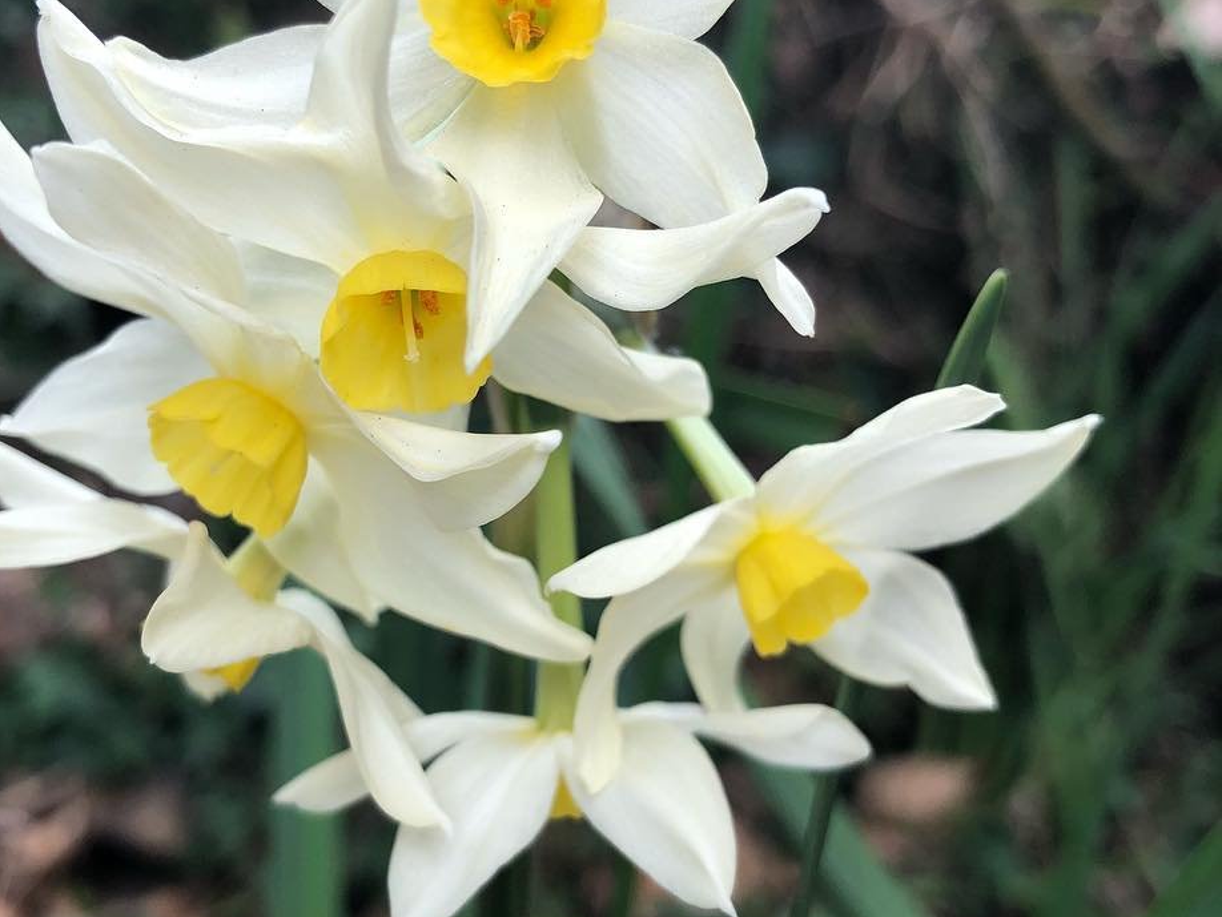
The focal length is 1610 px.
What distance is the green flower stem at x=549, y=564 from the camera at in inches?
about 4.5 inches
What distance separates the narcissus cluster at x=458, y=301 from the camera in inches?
about 4.0 inches
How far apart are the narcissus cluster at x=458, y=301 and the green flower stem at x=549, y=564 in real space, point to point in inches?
about 0.9 inches
